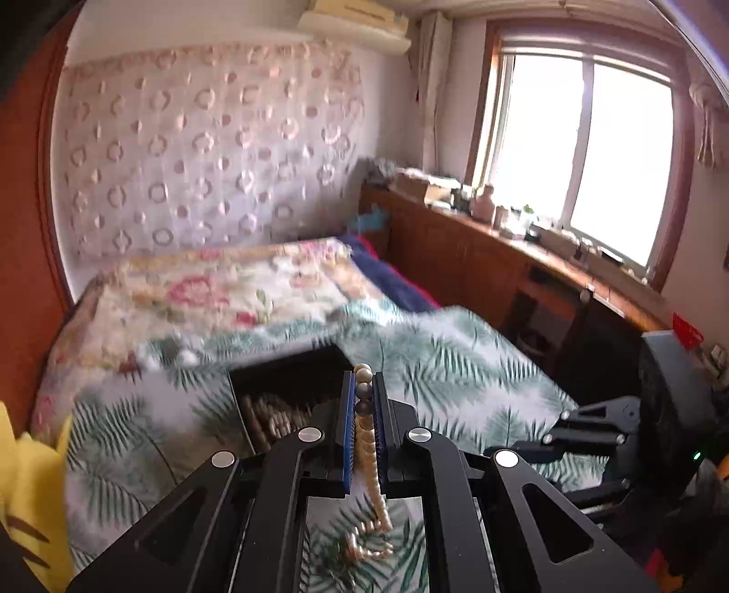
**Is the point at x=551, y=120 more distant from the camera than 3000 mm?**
no

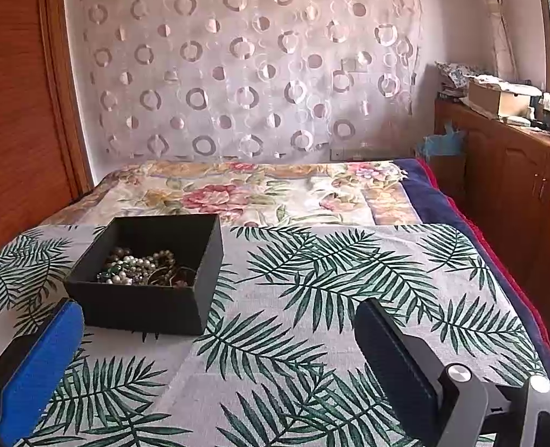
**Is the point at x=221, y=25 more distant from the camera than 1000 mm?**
yes

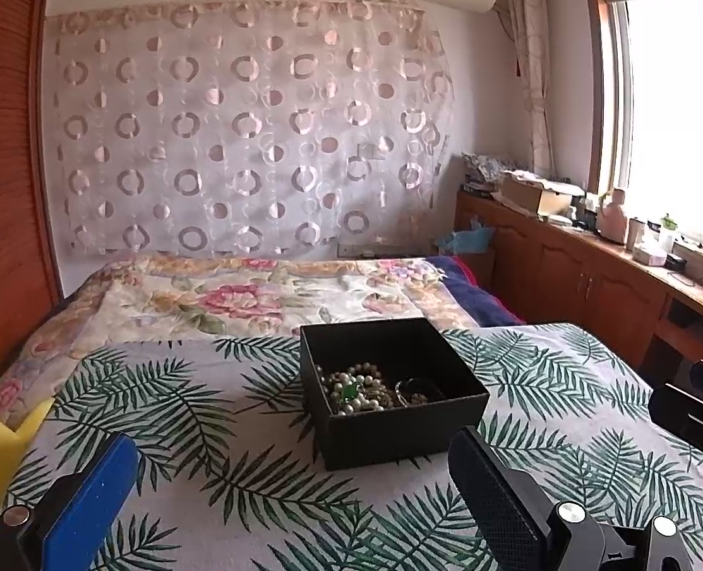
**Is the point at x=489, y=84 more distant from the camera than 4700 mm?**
no

